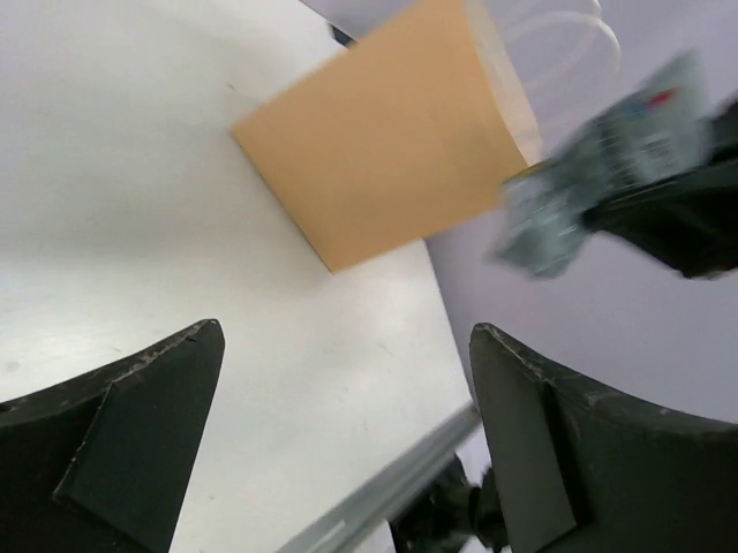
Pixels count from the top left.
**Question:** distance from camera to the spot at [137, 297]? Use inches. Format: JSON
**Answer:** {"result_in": 14.1}

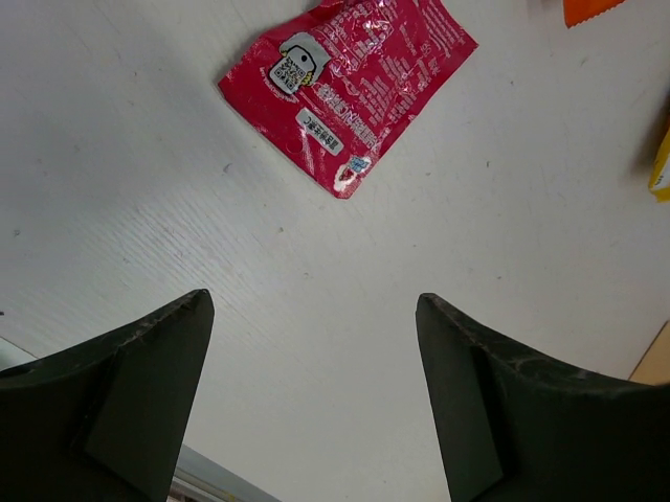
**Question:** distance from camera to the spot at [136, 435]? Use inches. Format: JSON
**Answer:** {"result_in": 3.7}

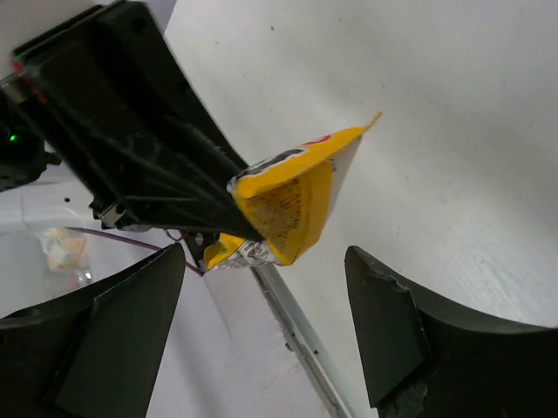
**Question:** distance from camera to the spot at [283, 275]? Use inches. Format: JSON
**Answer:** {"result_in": 17.1}

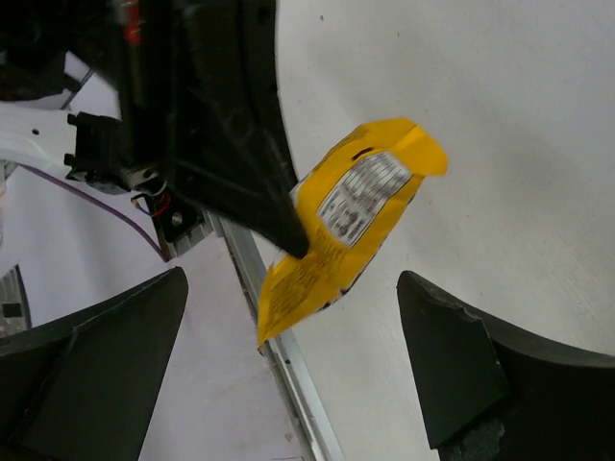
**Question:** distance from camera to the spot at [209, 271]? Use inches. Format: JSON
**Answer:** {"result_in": 19.7}

